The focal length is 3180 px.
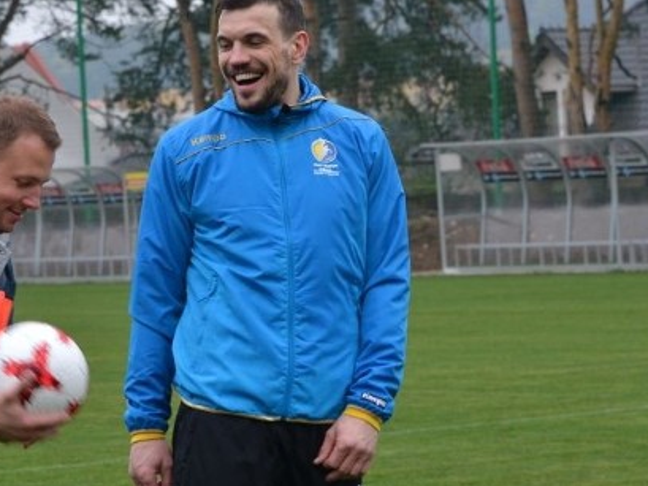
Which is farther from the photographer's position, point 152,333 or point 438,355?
point 438,355

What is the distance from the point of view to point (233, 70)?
299 inches

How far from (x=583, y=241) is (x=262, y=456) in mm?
46269

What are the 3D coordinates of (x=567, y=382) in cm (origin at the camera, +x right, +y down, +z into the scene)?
(184, 105, 2410)

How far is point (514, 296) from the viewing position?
43309 millimetres

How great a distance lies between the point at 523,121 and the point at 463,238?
2.67m

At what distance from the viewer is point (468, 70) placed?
190 feet

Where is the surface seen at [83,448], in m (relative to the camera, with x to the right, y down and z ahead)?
(-1.50, 1.28, 19.80)

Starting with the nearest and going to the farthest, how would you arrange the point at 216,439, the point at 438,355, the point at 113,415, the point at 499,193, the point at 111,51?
the point at 216,439 < the point at 113,415 < the point at 438,355 < the point at 499,193 < the point at 111,51

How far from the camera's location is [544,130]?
57.5 meters

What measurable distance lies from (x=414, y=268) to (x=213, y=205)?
162 ft

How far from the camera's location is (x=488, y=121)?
5717cm

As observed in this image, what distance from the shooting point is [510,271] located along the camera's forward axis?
54655 millimetres

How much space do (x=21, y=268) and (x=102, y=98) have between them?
153 inches

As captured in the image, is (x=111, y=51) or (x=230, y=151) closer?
(x=230, y=151)

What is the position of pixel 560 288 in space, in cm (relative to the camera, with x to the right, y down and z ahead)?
(336, 65, 4545)

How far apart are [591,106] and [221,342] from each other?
179 feet

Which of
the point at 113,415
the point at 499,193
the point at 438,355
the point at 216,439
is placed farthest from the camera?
the point at 499,193

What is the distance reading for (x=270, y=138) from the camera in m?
7.71

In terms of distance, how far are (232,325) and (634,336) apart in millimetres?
23143

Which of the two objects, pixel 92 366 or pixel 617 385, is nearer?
pixel 617 385

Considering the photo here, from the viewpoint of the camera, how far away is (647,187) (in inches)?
2049

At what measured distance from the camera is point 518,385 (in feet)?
79.0
